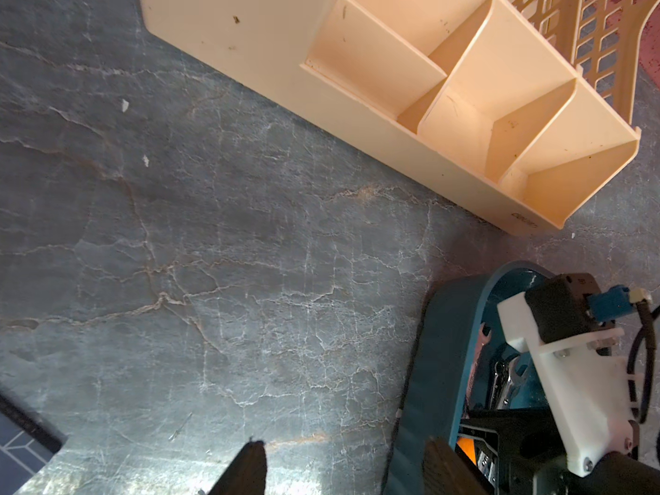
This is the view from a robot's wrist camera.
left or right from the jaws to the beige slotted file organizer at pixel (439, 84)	Right.
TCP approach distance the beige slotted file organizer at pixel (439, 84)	157 mm.
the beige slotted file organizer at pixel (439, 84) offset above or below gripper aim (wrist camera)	100 mm up.
